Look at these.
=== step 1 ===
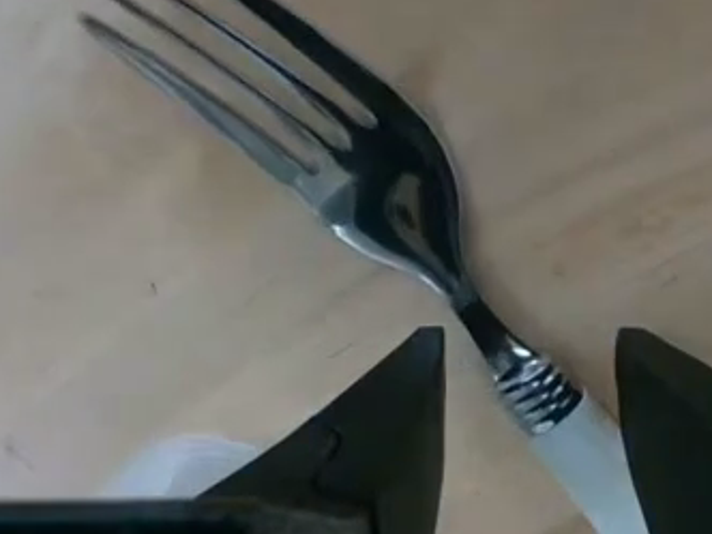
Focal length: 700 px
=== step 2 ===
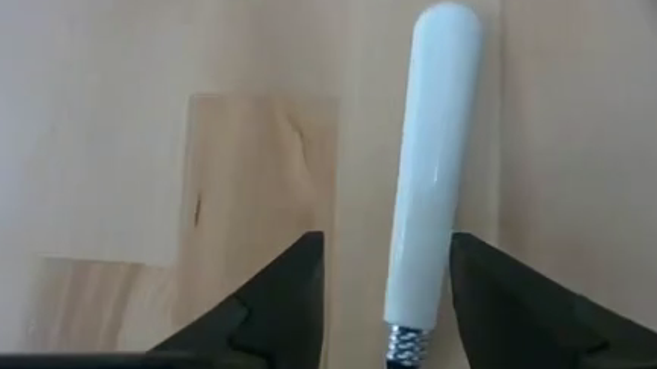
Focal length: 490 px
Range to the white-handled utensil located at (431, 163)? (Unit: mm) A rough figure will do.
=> 129
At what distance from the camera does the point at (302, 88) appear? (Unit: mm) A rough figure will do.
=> 138
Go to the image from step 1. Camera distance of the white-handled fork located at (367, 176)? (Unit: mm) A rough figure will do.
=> 105
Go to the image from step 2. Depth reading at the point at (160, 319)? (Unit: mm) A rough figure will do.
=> 139
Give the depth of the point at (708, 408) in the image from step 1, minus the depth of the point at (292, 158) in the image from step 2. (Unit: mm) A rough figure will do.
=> -65
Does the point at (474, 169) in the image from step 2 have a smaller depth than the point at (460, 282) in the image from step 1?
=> No
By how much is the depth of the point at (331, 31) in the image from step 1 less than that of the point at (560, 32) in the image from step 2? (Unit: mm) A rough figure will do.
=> 31
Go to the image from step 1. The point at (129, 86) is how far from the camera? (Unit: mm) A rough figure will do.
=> 113
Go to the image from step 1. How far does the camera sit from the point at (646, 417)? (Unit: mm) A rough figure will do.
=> 86
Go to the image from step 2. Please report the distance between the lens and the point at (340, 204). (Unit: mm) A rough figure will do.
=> 135
